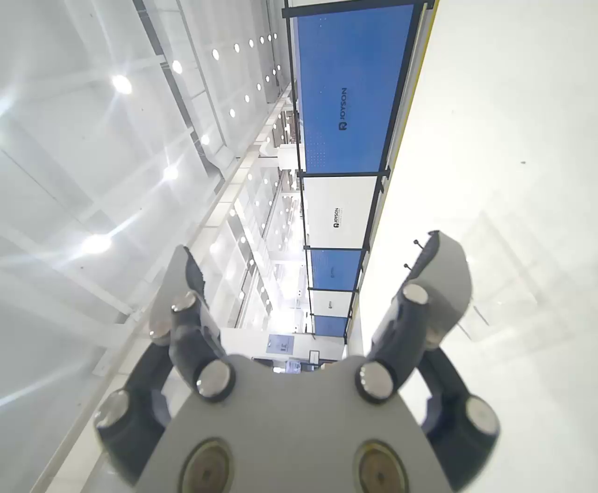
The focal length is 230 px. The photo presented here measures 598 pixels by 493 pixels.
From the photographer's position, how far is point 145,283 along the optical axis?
3426 mm

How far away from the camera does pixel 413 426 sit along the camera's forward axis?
0.05m

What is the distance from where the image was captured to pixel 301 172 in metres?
2.63

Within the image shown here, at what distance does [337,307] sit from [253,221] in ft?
10.38

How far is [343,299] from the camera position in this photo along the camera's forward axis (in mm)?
4236

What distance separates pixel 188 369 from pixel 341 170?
104.82 inches

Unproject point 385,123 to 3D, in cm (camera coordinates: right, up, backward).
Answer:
(84.1, 115.1, -216.7)

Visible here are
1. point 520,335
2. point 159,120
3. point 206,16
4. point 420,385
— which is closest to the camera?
point 520,335

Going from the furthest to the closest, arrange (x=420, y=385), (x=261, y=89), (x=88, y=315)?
1. (x=261, y=89)
2. (x=88, y=315)
3. (x=420, y=385)

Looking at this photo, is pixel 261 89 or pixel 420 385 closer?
pixel 420 385

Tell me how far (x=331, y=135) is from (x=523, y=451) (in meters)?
2.48

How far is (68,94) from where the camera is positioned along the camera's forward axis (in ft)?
7.04

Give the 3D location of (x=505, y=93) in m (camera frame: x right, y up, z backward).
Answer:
(0.177, 0.124, -0.185)

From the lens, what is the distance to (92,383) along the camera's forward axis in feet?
9.76

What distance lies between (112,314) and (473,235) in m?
4.33

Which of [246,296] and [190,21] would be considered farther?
[246,296]

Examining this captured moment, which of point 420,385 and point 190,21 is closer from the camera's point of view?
point 420,385

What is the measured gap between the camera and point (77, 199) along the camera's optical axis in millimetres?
2376

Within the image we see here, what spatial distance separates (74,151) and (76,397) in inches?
126.56

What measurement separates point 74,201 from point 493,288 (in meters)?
3.54

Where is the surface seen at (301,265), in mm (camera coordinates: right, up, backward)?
(-38, -860, -6118)

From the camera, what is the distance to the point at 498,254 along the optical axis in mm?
189

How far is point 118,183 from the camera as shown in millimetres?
2754
